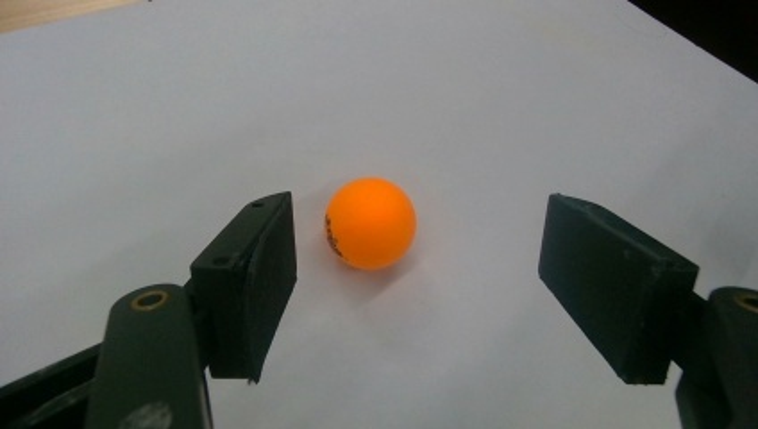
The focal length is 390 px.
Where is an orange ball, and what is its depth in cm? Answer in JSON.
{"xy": [370, 222], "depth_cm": 15.8}
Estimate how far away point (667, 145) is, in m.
0.28
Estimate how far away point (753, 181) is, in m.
0.28
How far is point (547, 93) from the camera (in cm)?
28.1
